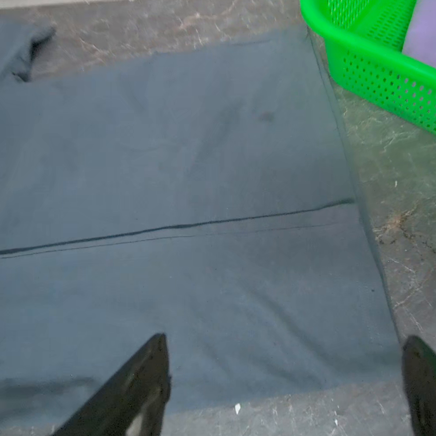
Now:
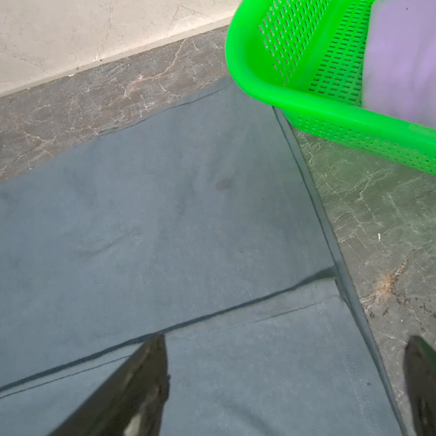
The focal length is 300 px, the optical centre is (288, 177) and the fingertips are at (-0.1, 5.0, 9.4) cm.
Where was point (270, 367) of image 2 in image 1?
[290, 266]
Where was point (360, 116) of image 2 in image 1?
[409, 63]
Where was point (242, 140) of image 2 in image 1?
[286, 84]
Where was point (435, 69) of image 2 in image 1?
out of view
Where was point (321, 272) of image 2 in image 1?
[343, 200]
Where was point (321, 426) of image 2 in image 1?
[327, 316]
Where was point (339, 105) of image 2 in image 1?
[391, 51]
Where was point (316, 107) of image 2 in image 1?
[371, 49]
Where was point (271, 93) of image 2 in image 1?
[334, 31]
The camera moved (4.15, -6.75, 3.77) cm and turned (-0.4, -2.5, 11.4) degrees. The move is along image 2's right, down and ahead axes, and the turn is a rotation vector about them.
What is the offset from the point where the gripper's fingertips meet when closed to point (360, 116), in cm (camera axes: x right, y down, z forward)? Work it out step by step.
Same point in image 1: (409, 63)
Lens distortion: small
Without the rotation = (409, 63) rotated by (0.4, 2.5, -11.4) degrees = (399, 35)
Parallax in y = 35 − 116 = -81 px
Pixels from centre = 35 − 177 = -142 px
Depth = (focal length × move down − pixels from centre × move ahead) ÷ parallax = (300 × (-6.75) − (-142) × 3.77) ÷ (-81) = (-2025 − (-535.34)) ÷ (-81) = -1489.66 ÷ (-81) = 18.4 cm
Right of the camera ≈ 4.4 cm
Down from the camera ≈ -3.5 cm
Offset = (right, down, depth) − fingertips = (4.4, -3.5, 18.4) − (-0.1, 5.0, 9.4) = (4.5, -8.5, 9.0) cm
Is that point where the fingertips would close? no
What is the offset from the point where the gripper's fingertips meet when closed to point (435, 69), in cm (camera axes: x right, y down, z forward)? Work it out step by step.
Same point in image 1: out of view, so can't triangulate
Depth by eye ≈ 27.2 cm
Right of the camera ≈ 13.4 cm
Down from the camera ≈ -9.2 cm
Offset = (right, down, depth) − fingertips = (13.4, -9.2, 27.2) − (-0.1, 5.0, 9.4) = (13.5, -14.2, 17.8) cm
Is that point where the fingertips would close? no
